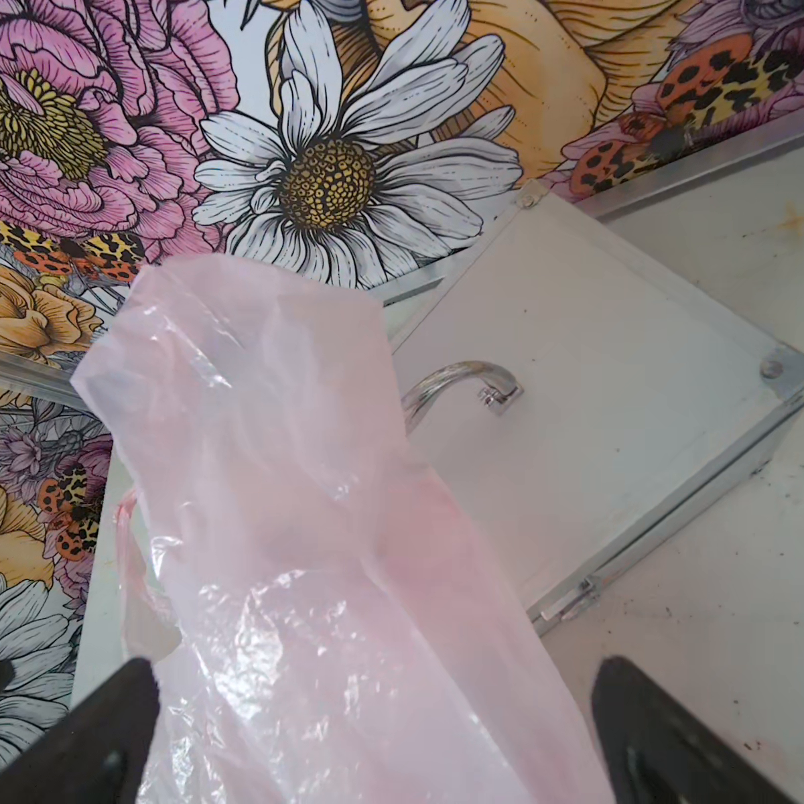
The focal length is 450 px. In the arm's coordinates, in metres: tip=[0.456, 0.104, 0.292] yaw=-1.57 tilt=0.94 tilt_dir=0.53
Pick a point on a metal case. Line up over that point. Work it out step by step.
Metal case: at (615, 419)
Spot straight below the gripper: (607, 608)
Error right in the image ~ 0.038 m
Error up in the image ~ 0.080 m
Image right, in the arm's axes = (cos(yaw), sin(yaw)) = (cos(-1.57), sin(-1.57)) = (0.001, -1.000)
Image up, in the arm's axes = (-sin(yaw), cos(yaw)) = (1.000, 0.001)
Move = error right * image right + error up * image up = 0.038 * (0.001, -1.000) + 0.080 * (1.000, 0.001) = (0.080, -0.038) m
Target = tip + move = (0.456, 0.104) + (0.080, -0.038) = (0.536, 0.066) m
Distance to move = sqrt(0.080**2 + (-0.038)**2) = 0.089 m
Lined up already (within 0.02 m)? 0.089 >= 0.02, so no
